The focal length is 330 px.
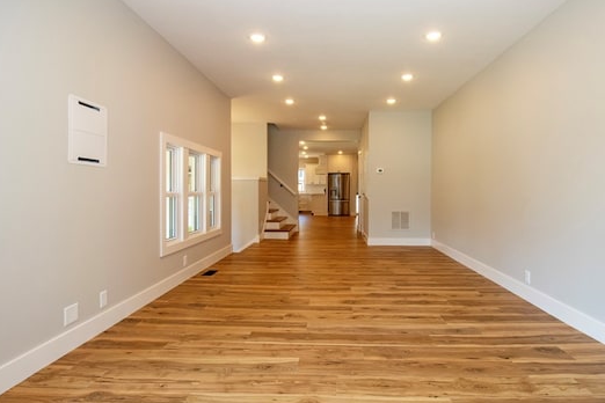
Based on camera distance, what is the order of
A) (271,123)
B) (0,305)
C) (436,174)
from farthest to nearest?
(271,123) → (436,174) → (0,305)

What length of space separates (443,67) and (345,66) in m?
1.25

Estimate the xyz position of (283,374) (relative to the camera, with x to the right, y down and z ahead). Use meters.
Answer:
(-0.11, 1.04, 2.00)

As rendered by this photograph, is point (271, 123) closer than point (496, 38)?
No

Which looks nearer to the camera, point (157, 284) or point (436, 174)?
point (157, 284)

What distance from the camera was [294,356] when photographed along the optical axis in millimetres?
2213

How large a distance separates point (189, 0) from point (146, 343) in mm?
2704

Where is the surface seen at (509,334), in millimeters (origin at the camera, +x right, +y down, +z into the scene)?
(1612, 1029, 2441)

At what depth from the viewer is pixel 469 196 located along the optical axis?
456cm

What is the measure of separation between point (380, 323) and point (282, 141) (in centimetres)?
700

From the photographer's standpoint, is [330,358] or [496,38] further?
[496,38]

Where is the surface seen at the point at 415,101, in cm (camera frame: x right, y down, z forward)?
(203, -179, 571)

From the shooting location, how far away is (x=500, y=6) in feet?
8.70

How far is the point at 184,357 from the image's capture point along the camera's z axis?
225 centimetres

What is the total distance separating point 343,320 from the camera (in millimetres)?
2816

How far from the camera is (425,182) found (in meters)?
6.46

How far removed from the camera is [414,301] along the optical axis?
3240 millimetres

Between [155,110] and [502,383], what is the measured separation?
11.9 feet

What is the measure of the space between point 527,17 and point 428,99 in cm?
272

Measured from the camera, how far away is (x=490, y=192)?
3.90 meters

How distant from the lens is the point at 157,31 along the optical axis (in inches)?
132

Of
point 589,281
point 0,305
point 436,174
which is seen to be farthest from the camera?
point 436,174

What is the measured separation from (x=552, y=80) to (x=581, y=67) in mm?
343
